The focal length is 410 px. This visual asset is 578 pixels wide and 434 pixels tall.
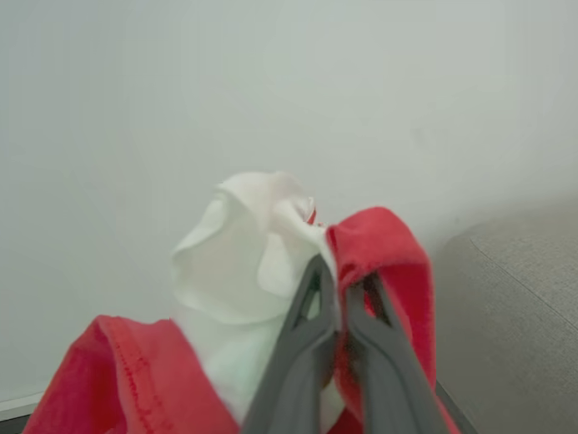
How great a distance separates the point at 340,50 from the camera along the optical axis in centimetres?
53.1

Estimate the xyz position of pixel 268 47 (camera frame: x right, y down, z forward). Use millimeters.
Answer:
(-23, -204, 500)

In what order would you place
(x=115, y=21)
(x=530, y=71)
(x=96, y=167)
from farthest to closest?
(x=530, y=71) → (x=96, y=167) → (x=115, y=21)

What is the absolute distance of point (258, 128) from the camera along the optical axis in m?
0.544

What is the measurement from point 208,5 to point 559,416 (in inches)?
23.78

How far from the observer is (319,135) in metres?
0.579

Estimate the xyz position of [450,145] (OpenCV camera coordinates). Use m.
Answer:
(0.276, -0.122, 0.673)

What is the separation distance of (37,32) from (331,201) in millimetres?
413

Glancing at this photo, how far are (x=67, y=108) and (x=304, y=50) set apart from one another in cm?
27.7

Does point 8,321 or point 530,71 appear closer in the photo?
point 8,321

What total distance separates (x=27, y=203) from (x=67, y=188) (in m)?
0.046

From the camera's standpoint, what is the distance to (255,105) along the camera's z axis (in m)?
0.529

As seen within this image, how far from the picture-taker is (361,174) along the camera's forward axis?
0.635 metres

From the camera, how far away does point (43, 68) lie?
0.436 m

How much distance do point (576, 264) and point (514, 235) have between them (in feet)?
0.309

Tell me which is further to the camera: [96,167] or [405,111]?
[405,111]

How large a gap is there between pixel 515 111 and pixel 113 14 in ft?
2.070

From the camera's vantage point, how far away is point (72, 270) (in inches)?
21.61

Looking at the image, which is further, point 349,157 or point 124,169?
point 349,157

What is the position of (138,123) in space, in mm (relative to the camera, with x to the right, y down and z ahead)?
(-172, -107, 492)

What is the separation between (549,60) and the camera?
65.4 cm

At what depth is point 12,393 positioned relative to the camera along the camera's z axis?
23.78 inches

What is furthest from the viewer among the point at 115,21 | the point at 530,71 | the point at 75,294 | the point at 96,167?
the point at 530,71
